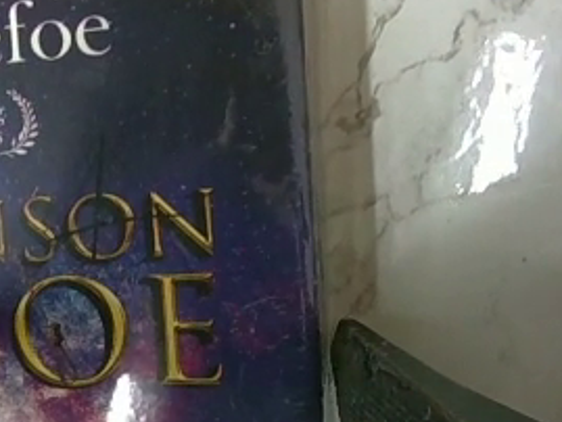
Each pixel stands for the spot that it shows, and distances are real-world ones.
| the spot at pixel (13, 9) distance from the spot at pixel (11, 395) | 0.069 m. |
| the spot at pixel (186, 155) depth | 0.135 m. |
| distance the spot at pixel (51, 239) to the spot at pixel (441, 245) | 0.067 m. |
